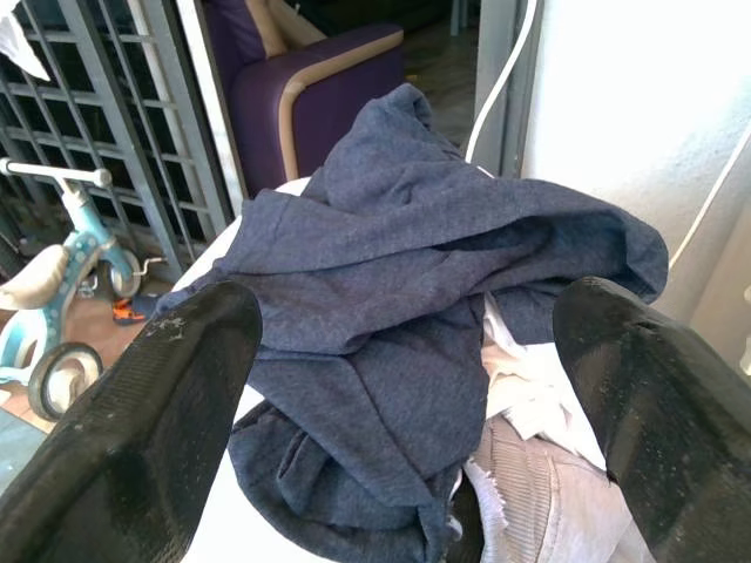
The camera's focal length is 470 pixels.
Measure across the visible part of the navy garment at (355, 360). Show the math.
Actual size ≈ 15.7 cm
Edges: (245, 493), (507, 179)
Size in pixels = √((507 − 245)² + (493 − 179)²) = 409 px
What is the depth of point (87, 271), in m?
1.083
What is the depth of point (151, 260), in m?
1.178
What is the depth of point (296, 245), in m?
0.231
